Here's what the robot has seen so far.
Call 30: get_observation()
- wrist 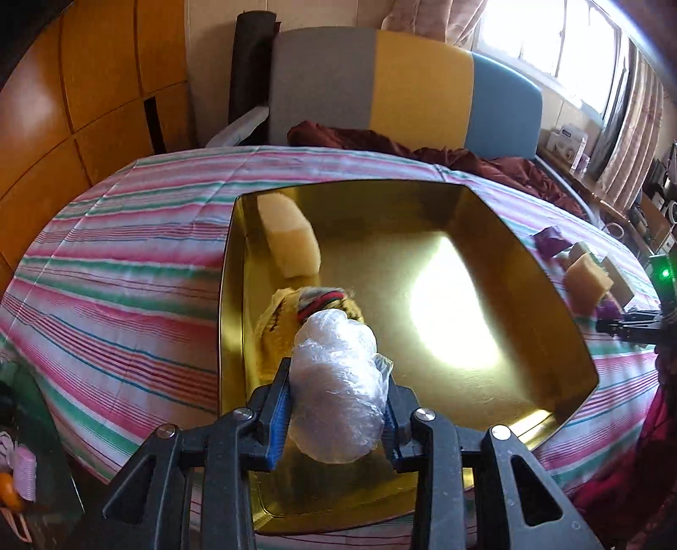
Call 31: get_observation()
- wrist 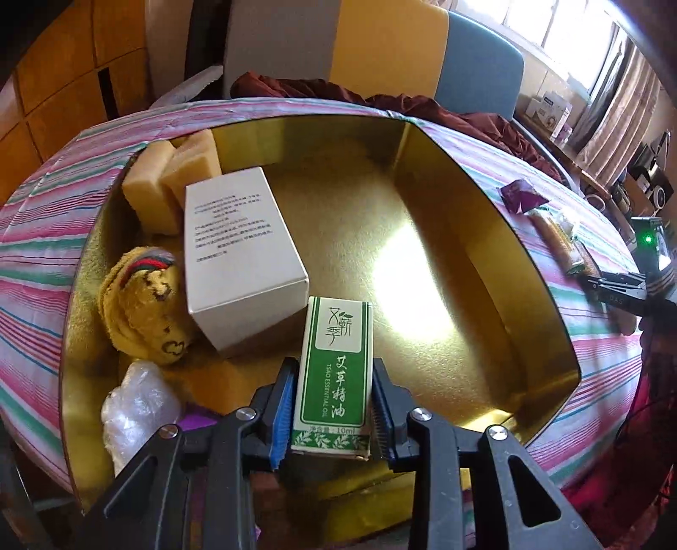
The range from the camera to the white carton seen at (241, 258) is 0.104 m.
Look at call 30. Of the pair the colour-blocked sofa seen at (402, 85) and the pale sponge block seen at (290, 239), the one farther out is the colour-blocked sofa.
